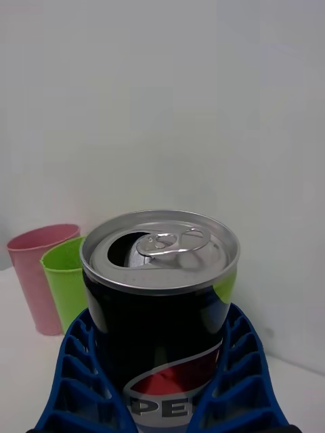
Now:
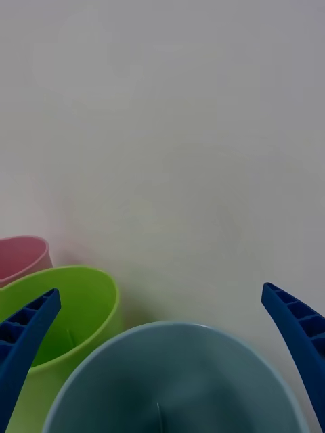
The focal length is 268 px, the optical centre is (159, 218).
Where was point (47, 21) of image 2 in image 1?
[85, 89]
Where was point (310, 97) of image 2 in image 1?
[220, 130]
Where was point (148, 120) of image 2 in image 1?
[146, 143]
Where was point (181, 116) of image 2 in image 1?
[163, 140]
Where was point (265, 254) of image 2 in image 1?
[211, 212]
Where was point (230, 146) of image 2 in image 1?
[189, 155]
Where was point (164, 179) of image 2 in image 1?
[156, 176]
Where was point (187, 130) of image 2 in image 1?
[167, 148]
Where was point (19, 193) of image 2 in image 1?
[56, 196]
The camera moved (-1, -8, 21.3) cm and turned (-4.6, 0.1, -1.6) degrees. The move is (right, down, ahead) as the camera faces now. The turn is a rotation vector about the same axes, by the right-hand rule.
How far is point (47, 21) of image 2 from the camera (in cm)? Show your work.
In image 1: (85, 89)
Lens distortion: too large to triangulate
Depth by eye: about 32.9 cm
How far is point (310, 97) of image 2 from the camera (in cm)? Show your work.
In image 1: (220, 130)
Lens distortion: small
Corrected for the turn = (220, 130) rotated by (4.6, -0.1, 1.6) degrees = (224, 107)
Shift in x = 224 - 310 = -86 px
Pixels from centre = 224 - 159 = 65 px
Depth = (focal length * move right - pixels from centre * move ahead) / shift = (268 * (-1) - 65 * 21.3) / (-86) = (-268 - 1384.5) / (-86) = -1652.5 / (-86) = 19.2 cm
